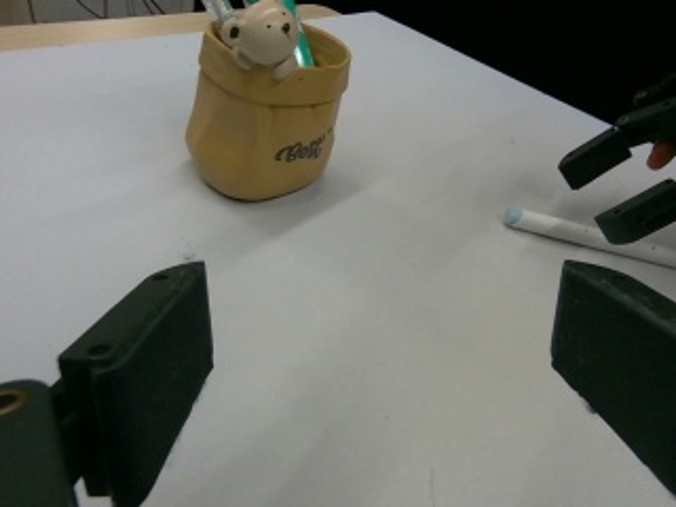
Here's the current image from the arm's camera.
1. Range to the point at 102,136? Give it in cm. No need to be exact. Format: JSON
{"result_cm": 28}
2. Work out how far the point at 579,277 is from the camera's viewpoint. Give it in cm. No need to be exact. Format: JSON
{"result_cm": 9}
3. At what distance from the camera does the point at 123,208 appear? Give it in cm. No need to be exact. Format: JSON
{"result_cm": 24}
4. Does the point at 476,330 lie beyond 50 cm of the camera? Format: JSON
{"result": false}
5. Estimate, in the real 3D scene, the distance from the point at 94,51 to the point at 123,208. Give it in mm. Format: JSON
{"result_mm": 197}
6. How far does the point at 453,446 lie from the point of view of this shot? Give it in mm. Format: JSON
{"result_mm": 177}
